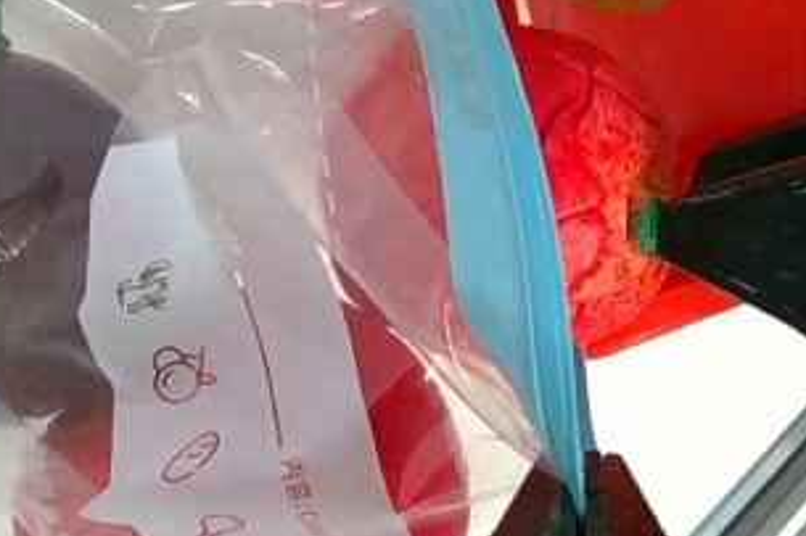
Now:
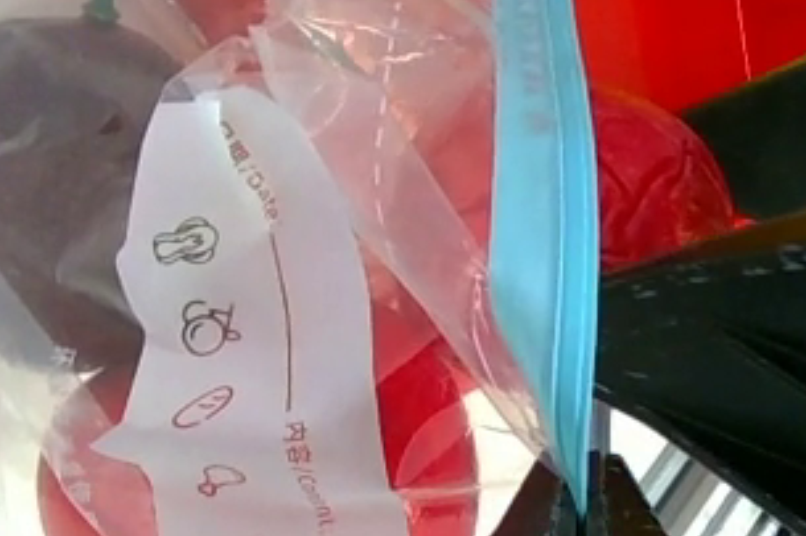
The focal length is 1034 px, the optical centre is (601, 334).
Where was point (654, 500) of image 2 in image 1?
[769, 480]
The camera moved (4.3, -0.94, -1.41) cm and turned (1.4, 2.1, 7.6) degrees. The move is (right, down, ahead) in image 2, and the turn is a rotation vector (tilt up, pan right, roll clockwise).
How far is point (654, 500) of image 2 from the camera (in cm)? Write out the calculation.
In image 1: (769, 480)
Lens distortion: small
Corrected for the turn = (769, 480) rotated by (-1.4, -2.1, -7.6) degrees = (750, 484)
Shift in x = 750 - 654 = 96 px
Pixels from centre = 750 - 601 = 149 px
Depth = (focal length * move right - pixels from centre * move ahead) / shift = (1034 * 4.3 - 149 * (-1.41)) / 96 = (4446.2 - (-210.09)) / 96 = 4656.29 / 96 = 48.5 cm
